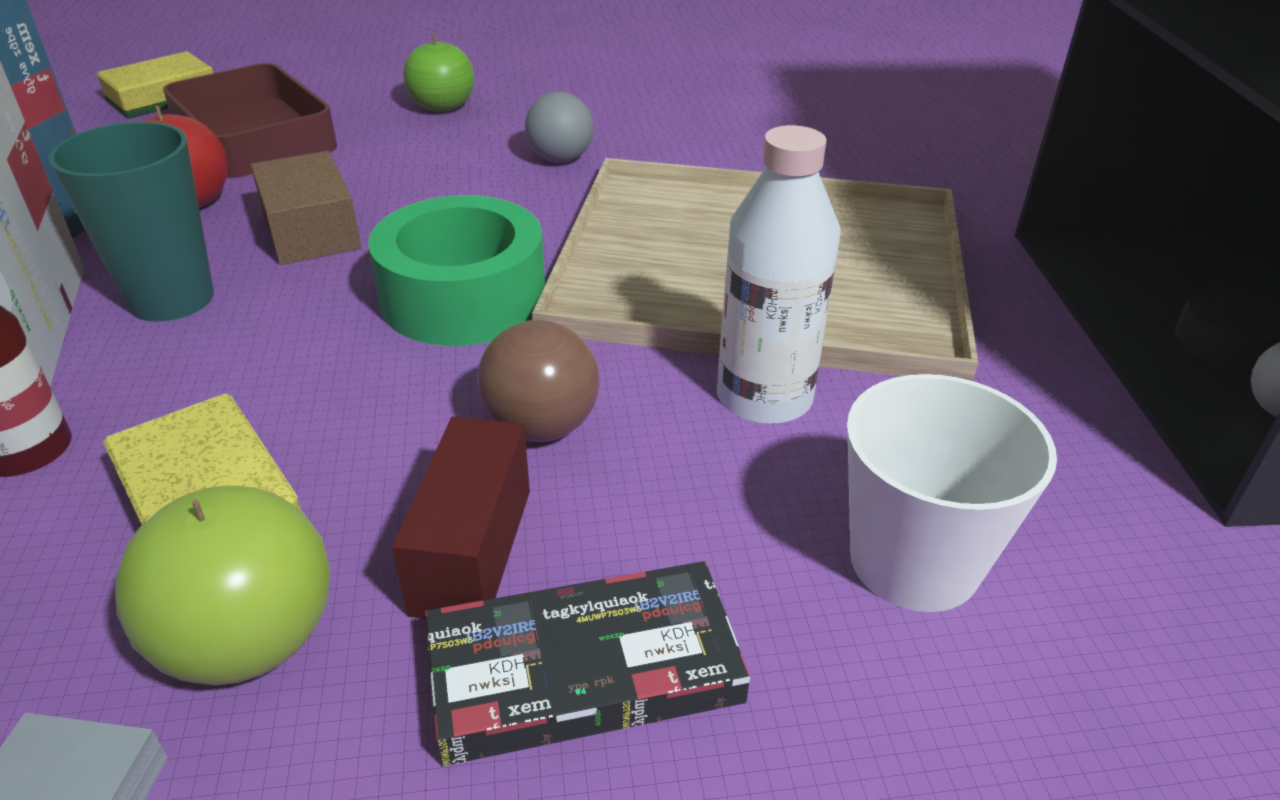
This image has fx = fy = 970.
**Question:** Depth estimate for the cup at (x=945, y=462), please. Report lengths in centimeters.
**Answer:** 47.7 cm from the camera.

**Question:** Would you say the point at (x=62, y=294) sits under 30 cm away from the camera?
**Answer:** No.

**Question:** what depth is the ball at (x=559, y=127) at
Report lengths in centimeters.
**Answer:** About 77.6 cm.

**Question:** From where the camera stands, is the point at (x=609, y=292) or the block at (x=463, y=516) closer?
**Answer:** The block at (x=463, y=516) is nearer.

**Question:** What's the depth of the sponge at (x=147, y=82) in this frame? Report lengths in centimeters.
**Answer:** 87.1 cm from the camera.

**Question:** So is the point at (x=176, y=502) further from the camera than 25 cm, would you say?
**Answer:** Yes.

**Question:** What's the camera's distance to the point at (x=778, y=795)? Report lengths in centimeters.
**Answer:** Roughly 38.2 cm from the viewpoint.

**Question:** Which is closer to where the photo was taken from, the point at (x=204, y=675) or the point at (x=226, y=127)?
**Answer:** The point at (x=204, y=675), by the look of it.

